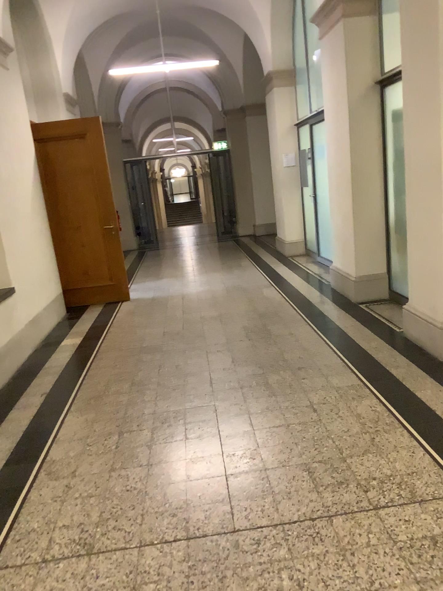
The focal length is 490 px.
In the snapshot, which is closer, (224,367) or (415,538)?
(415,538)

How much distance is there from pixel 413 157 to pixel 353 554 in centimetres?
278

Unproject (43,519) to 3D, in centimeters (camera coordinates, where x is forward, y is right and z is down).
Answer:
(228, -83, 105)

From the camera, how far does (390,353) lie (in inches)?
148

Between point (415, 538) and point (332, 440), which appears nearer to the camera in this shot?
point (415, 538)

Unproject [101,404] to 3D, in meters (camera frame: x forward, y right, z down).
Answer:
(3.42, -0.84, 0.77)

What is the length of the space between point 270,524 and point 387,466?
68 centimetres

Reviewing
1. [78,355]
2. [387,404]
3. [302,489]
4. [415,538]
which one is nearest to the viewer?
[415,538]

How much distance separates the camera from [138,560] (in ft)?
6.43

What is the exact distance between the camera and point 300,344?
4.20 meters

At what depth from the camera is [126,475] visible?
2.54 meters

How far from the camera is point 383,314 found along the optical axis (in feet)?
15.1

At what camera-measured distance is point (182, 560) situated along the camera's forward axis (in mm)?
1935

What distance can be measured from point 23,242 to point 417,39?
3800mm

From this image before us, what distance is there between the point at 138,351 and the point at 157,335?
45 cm

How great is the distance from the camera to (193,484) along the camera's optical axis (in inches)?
94.6

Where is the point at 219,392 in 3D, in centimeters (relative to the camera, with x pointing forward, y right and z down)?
(341, -2, 69)

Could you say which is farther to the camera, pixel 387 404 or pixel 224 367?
pixel 224 367

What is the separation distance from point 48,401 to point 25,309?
1.43 m

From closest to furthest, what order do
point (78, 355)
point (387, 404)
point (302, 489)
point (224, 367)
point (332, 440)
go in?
point (302, 489)
point (332, 440)
point (387, 404)
point (224, 367)
point (78, 355)

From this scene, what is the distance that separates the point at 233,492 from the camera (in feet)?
7.61

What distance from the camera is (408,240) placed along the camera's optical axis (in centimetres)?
380

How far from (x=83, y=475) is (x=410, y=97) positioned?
10.7 ft
